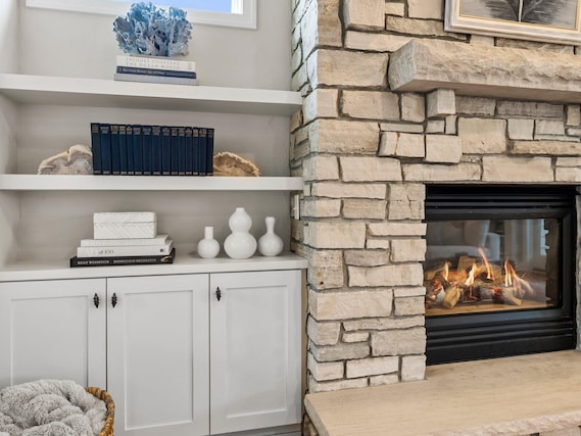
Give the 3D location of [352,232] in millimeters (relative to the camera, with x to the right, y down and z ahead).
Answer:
(259, 59, 1848)

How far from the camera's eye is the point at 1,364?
5.57 feet

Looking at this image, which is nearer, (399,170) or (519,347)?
(399,170)

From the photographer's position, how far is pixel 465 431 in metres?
1.53

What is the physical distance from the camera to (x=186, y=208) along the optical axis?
2.17 meters

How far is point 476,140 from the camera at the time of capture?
1949 millimetres

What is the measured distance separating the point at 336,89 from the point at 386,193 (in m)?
0.48

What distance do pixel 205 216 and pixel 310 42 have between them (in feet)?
3.11

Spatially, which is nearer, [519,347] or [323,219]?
[323,219]

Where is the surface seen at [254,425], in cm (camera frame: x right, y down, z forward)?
(-15, 90, 193)

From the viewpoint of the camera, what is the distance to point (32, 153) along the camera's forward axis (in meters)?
2.02

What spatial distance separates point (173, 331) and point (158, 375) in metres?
0.19

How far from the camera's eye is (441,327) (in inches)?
83.8

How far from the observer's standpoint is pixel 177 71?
1.90 m

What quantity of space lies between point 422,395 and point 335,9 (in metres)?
1.61

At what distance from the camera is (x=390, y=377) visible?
191cm

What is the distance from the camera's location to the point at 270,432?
80.6 inches

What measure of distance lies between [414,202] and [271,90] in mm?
854

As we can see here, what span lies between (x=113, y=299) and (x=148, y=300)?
0.13 meters

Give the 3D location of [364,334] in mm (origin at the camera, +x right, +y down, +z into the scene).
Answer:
(311, 493, 1882)

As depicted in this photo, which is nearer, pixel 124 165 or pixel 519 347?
pixel 124 165
